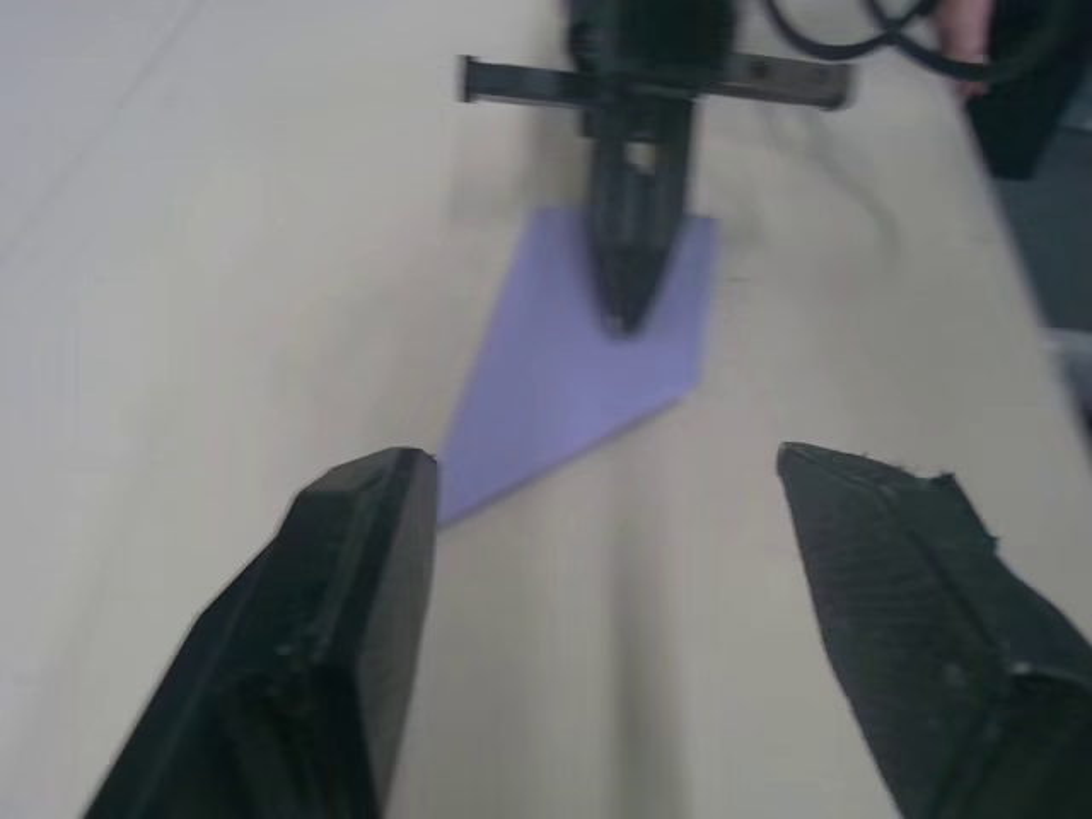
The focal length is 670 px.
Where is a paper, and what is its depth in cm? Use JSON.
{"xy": [572, 367], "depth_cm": 22.7}
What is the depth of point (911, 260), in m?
0.25
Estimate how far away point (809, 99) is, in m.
0.22
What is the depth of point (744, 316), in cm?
23.8
